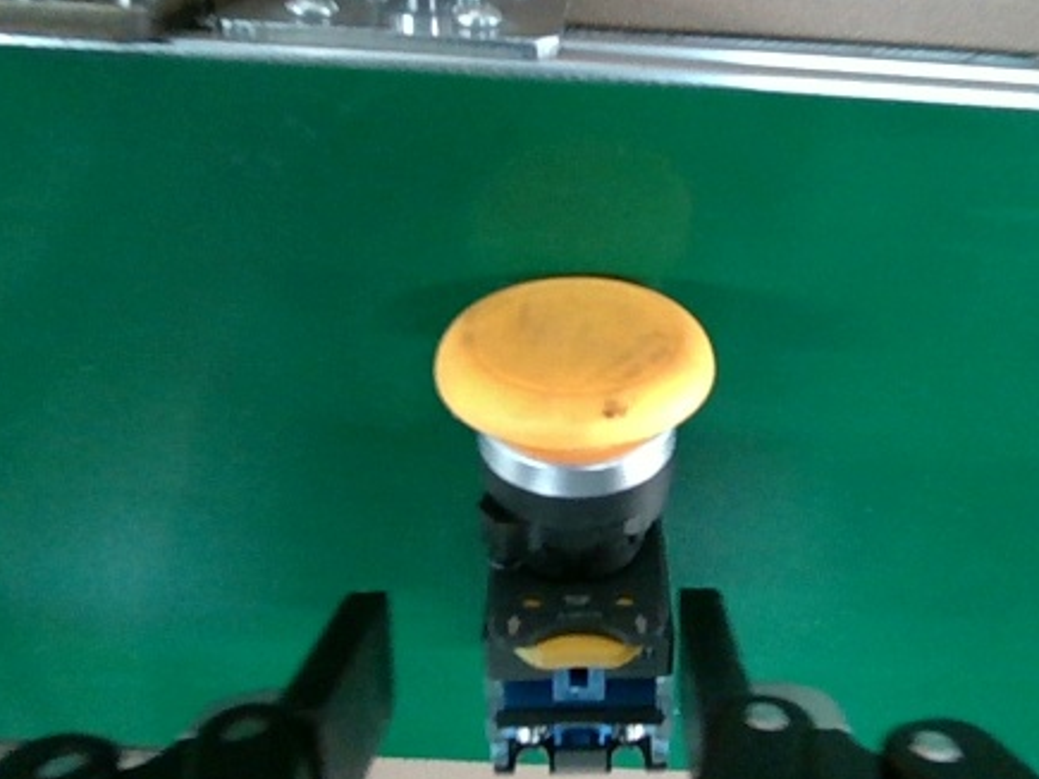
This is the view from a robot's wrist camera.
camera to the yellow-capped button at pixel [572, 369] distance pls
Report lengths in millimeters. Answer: 133
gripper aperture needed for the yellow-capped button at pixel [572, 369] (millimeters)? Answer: 41
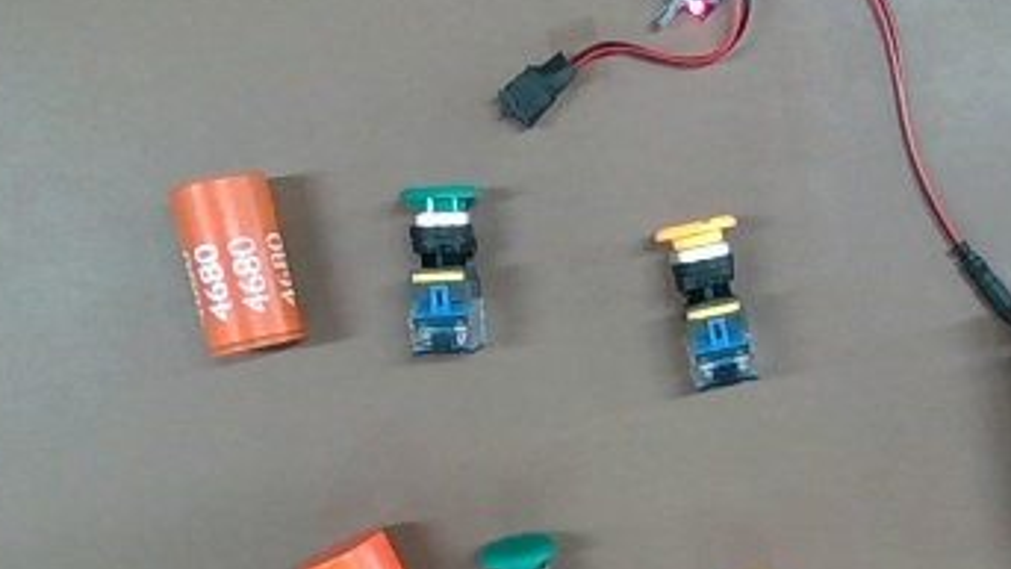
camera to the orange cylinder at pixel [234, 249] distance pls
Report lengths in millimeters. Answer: 520
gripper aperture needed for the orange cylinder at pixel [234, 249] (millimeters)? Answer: 45
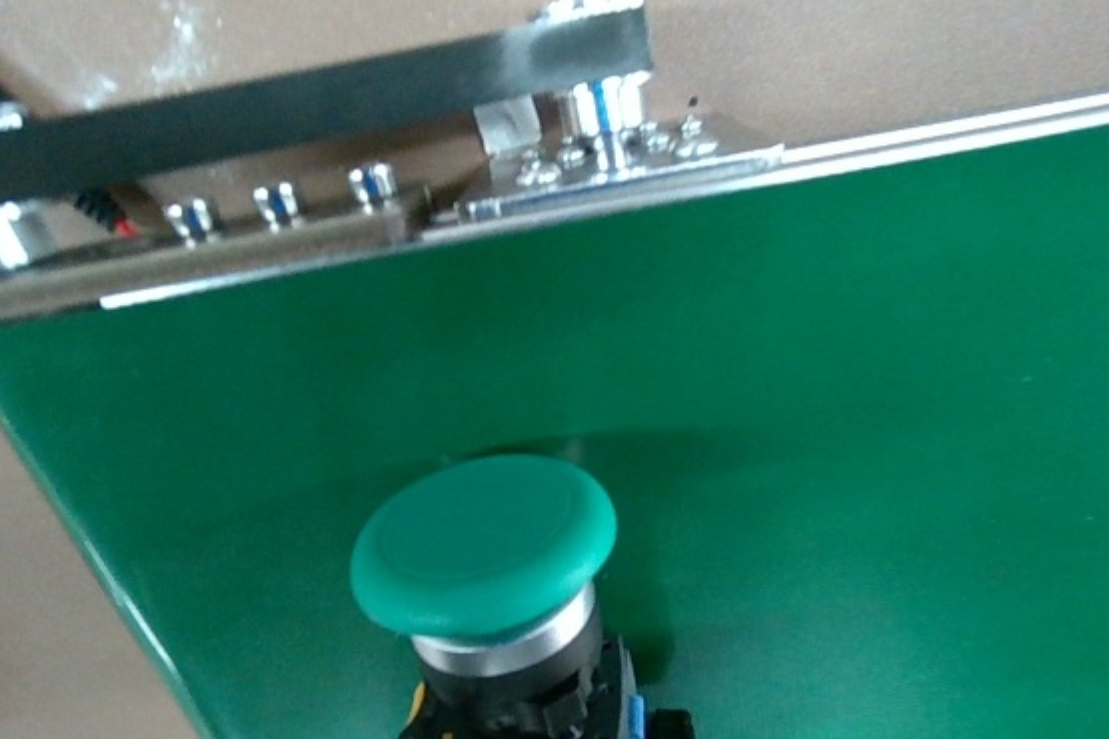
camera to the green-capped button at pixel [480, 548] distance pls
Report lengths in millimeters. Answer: 112
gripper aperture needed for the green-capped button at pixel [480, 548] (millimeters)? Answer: 39
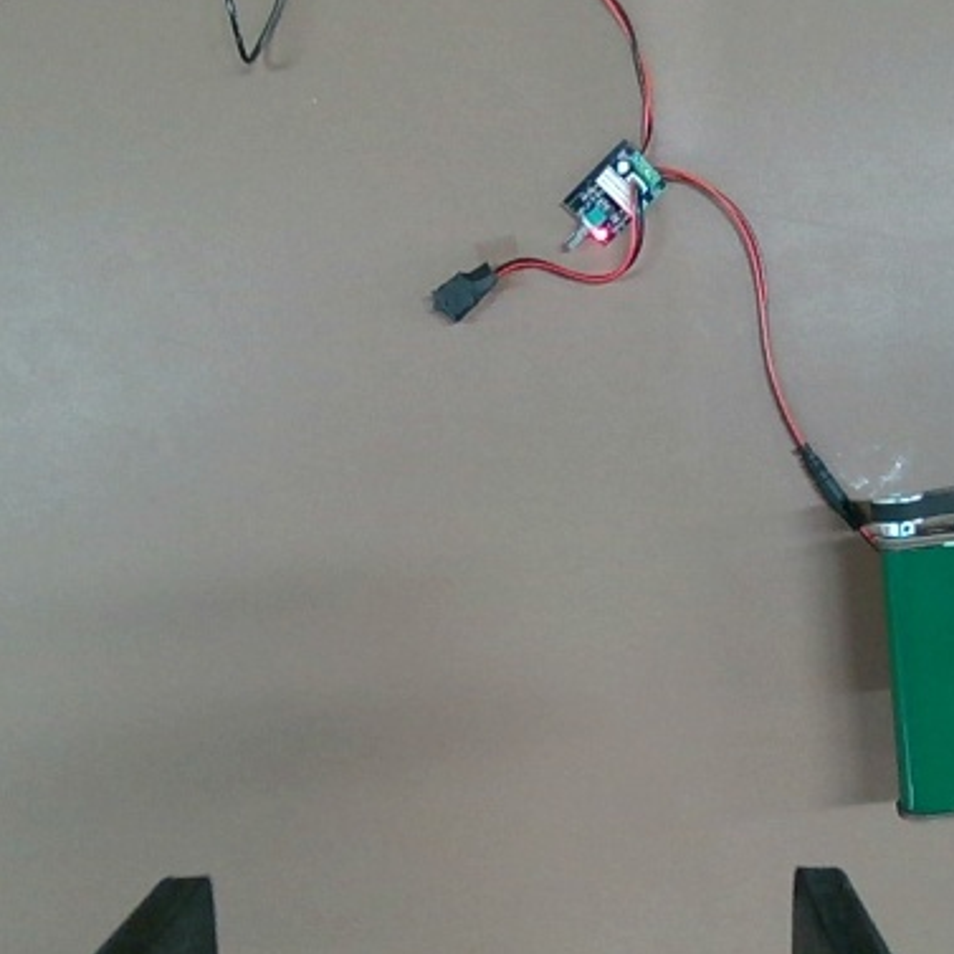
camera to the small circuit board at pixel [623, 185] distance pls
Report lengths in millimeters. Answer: 549
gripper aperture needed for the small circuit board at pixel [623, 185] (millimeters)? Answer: 37
